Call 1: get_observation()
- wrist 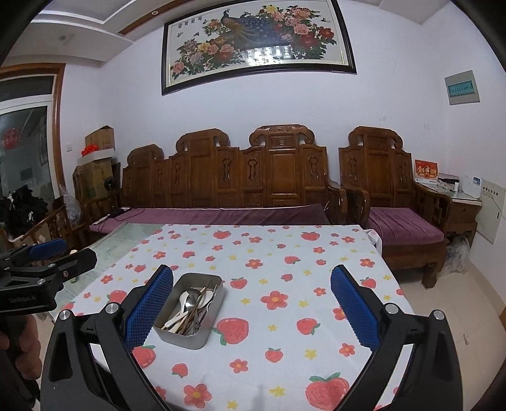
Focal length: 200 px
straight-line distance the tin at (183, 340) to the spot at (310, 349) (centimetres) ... 25.7
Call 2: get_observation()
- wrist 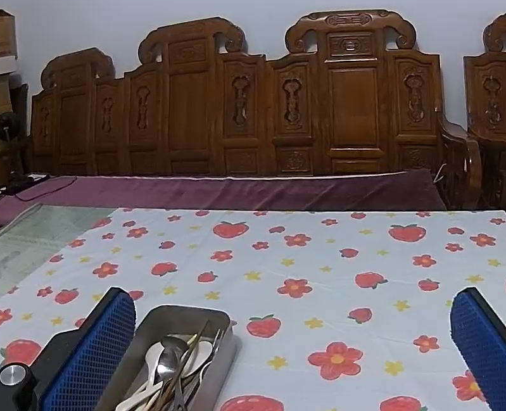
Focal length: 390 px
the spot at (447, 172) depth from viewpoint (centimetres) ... 114.1
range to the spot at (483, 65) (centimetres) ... 125.7
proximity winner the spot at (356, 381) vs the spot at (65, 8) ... spot at (356, 381)
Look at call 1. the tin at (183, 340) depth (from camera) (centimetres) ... 31.5
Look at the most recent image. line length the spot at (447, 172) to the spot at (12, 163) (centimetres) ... 209.8
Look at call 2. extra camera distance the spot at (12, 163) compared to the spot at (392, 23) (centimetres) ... 53.8
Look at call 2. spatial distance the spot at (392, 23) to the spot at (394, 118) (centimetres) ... 38.3
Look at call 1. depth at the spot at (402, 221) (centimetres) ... 97.7
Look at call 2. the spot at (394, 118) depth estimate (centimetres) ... 140.0
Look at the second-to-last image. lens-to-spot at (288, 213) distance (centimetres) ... 135.8
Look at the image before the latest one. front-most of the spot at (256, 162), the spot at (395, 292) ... spot at (395, 292)
